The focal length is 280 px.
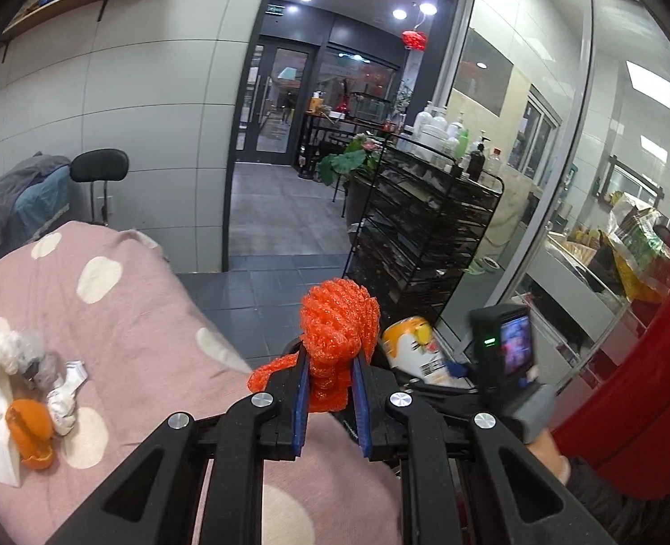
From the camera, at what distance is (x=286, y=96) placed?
3.608 meters

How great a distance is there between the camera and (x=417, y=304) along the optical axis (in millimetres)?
1210

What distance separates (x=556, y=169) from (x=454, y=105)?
806 mm

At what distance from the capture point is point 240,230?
216.2 centimetres

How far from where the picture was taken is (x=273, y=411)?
74mm

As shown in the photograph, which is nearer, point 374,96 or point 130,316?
point 130,316

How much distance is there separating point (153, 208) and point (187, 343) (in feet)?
3.843

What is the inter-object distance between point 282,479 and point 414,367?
0.189 metres

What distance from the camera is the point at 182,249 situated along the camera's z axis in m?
1.262

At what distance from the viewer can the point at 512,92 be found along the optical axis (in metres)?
1.357

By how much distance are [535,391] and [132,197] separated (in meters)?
1.453

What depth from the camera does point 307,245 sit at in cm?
219.8

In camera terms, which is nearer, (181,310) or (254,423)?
(254,423)

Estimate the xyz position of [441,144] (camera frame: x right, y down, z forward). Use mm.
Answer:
(416, -502, 939)

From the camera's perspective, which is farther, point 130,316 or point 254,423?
point 130,316

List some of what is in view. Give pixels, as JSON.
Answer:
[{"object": "orange foam net", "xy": [337, 332]}]

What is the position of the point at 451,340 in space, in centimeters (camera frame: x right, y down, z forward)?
(60.9, 35.4, 132.0)

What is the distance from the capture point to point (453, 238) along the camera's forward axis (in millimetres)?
1032
